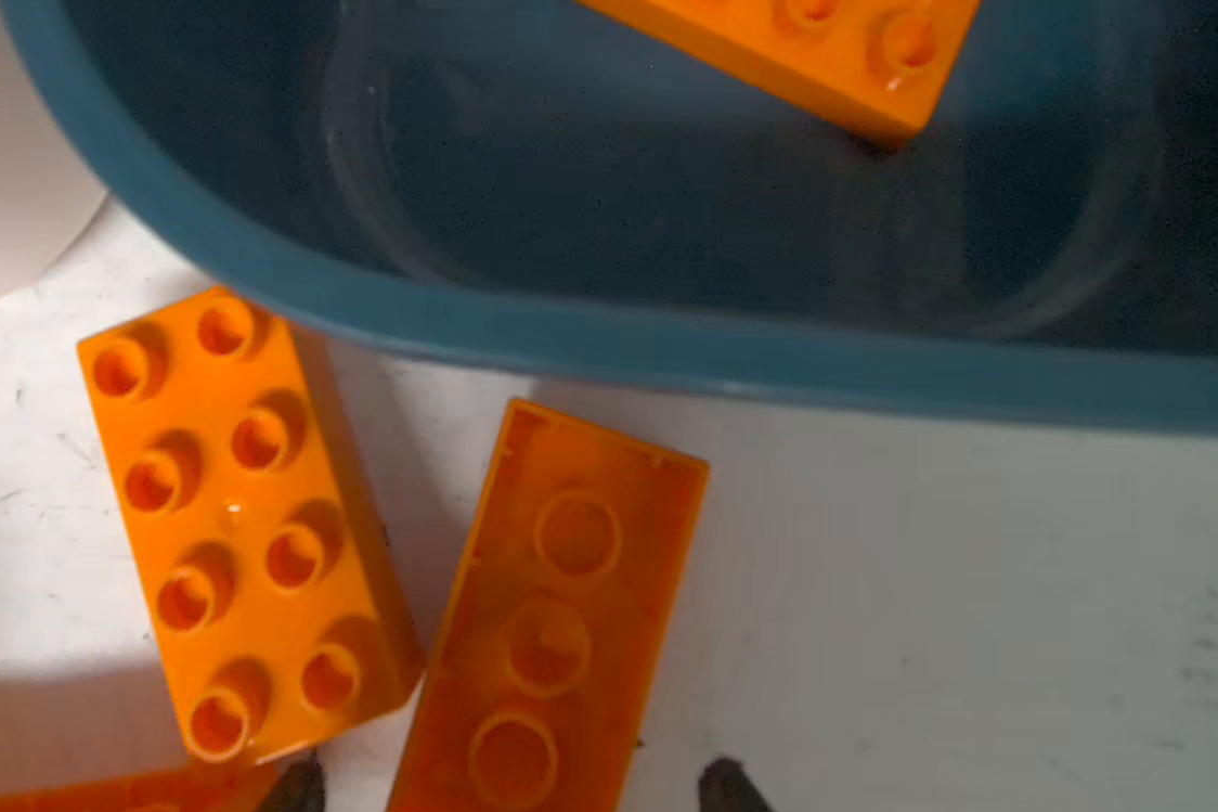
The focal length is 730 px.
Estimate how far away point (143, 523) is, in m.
0.105
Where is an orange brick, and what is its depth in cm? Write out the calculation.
Location: (584, 523)
Opposite edges: (442, 627), (647, 690)
Apparent span = sqrt((647 - 442)^2 + (690 - 627)^2) = 214 px
Actual span: about 3.1 cm
Distance from the camera = focal length * actual span / apparent span = 730 * 3.1 / 214 = 10.6 cm
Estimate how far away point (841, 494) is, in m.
0.120
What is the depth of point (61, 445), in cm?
12.7
